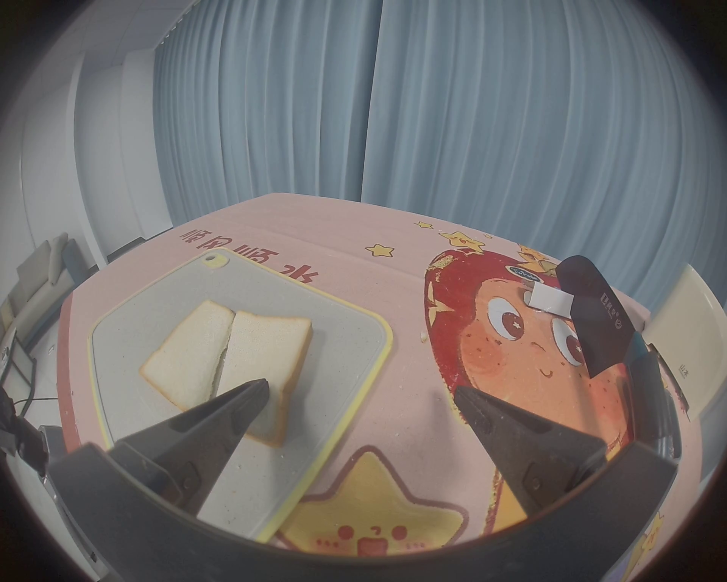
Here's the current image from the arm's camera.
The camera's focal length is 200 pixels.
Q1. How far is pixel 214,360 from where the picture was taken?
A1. Along the camera's viewing axis, pixel 214,360 is 102 millimeters out.

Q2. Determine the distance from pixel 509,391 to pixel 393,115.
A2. The segment joining pixel 509,391 and pixel 393,115 has a length of 997 millimeters.

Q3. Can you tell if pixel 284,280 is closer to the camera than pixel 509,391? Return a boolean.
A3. False

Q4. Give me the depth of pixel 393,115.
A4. The camera is separated from pixel 393,115 by 666 millimeters.

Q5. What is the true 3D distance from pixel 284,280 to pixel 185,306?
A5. The 3D distance between pixel 284,280 and pixel 185,306 comes to 98 millimeters.

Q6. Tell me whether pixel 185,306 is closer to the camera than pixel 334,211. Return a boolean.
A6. True

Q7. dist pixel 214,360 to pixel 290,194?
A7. The estimated distance from pixel 290,194 to pixel 214,360 is 513 millimeters.

